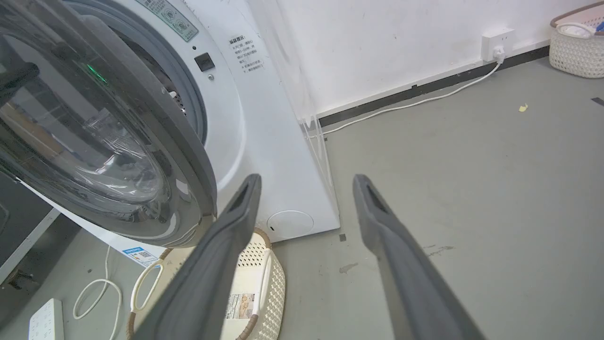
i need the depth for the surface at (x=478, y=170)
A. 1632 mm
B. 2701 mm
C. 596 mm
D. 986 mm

C

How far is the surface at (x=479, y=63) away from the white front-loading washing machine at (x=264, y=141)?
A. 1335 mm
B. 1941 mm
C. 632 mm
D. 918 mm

D

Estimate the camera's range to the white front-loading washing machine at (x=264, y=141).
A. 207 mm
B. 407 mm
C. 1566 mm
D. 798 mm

B

